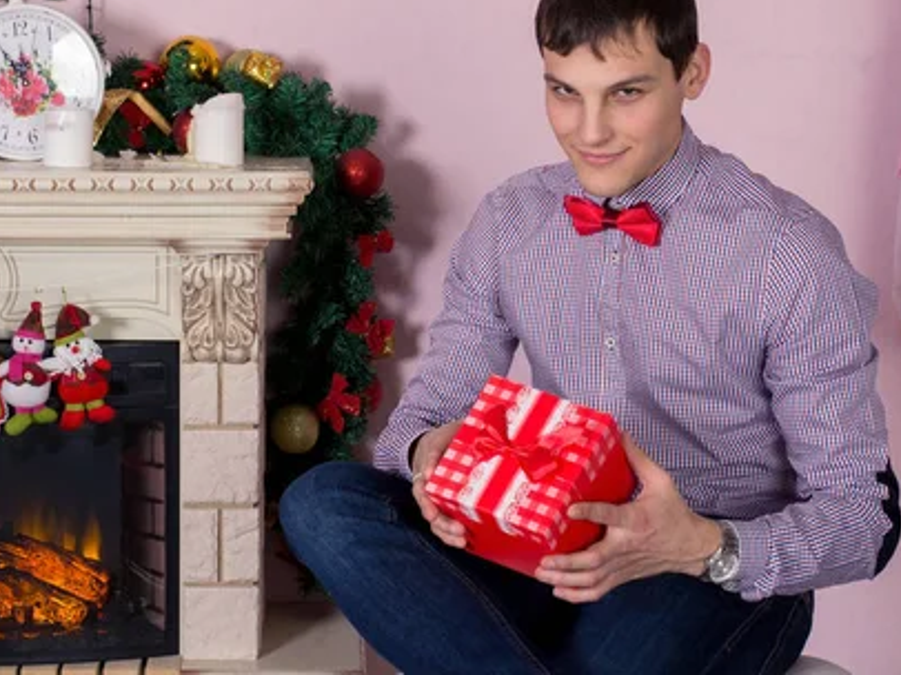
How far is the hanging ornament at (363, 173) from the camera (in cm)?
273.6
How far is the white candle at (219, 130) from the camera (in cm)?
256.6
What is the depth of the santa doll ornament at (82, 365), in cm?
260.0
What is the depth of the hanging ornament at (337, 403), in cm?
279.3
